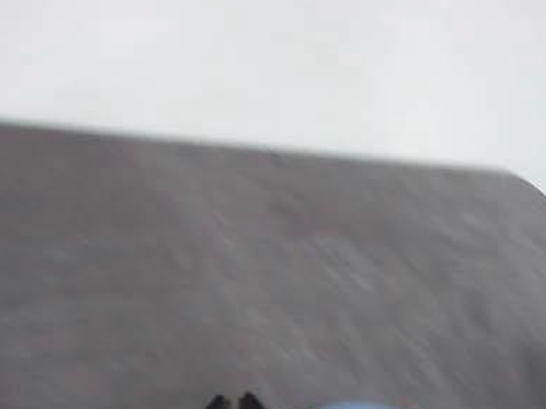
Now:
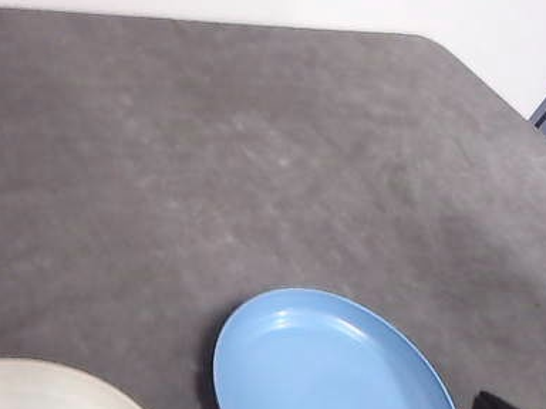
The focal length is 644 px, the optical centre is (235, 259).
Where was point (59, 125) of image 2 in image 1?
[158, 238]
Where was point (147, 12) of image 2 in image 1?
[243, 140]
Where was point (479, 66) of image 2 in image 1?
out of view
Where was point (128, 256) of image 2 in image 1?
[210, 362]
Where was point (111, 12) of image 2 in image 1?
[212, 139]
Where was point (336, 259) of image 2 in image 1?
[410, 382]
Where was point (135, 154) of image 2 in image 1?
[224, 267]
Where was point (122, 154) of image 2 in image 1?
[212, 266]
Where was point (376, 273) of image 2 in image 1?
[451, 400]
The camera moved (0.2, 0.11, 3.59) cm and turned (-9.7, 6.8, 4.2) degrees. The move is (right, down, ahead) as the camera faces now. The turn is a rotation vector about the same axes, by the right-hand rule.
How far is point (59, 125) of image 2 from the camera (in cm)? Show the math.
Same point in image 1: (158, 238)
Lens distortion: small
With the camera's turn undone = (158, 238) rotated by (9.7, -6.8, -4.2) degrees = (71, 134)
Shift in x = 71 - 59 = 12 px
Pixels from centre = 71 - 235 = -164 px
Depth = (focal length * move right - pixels from centre * move ahead) / shift = (644 * 0.2 - (-164) * 3.59) / 12 = (128.8 - (-588.76)) / 12 = 717.56 / 12 = 59.8 cm
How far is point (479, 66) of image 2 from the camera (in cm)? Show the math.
Same point in image 1: out of view, so can't triangulate
Depth by eye ≈ 131.3 cm
